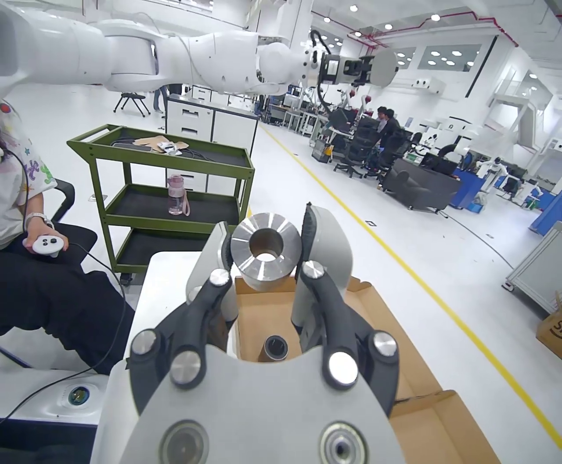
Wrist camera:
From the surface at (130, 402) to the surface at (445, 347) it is 1.6 meters.
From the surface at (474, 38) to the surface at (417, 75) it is 1.3 meters.
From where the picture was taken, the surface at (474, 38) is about 3.7 meters away.
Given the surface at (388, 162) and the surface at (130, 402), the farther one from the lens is the surface at (388, 162).
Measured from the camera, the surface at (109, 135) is 0.9 meters away.
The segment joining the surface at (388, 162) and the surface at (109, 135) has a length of 3.9 meters.
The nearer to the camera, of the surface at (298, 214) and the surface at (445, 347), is the surface at (445, 347).
